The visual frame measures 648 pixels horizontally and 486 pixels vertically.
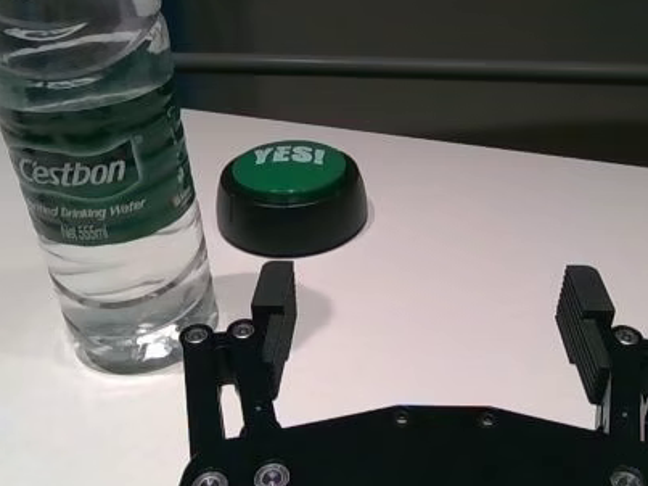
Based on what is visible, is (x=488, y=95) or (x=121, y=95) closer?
(x=121, y=95)

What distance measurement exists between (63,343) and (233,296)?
0.08 meters

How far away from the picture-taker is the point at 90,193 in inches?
9.02

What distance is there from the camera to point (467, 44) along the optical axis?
2.796ft

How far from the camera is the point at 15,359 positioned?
0.30m

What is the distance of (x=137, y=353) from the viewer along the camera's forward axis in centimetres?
27.3

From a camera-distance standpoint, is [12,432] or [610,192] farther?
[610,192]

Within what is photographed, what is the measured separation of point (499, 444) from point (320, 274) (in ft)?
0.76

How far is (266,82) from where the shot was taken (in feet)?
3.20

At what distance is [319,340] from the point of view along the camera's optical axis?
0.967ft

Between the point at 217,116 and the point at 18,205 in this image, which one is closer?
the point at 18,205

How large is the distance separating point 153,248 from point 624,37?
0.76 metres

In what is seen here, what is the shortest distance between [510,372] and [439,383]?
3.2 centimetres

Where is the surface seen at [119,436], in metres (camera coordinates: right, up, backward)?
(-0.078, -0.074, -0.257)

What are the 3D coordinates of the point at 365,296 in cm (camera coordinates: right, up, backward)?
(2.1, -2.7, -31.9)

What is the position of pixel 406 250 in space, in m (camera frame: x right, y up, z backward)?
(0.046, -0.004, -0.349)

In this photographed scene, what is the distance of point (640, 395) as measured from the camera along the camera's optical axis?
0.13m

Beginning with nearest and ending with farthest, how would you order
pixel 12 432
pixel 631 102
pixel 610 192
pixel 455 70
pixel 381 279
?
1. pixel 12 432
2. pixel 381 279
3. pixel 610 192
4. pixel 455 70
5. pixel 631 102

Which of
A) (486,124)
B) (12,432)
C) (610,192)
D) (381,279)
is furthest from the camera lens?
(486,124)

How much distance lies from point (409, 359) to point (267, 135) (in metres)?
0.25

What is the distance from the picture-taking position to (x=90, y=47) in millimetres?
205

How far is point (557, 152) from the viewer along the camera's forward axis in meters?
0.91

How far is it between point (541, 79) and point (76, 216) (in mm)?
583
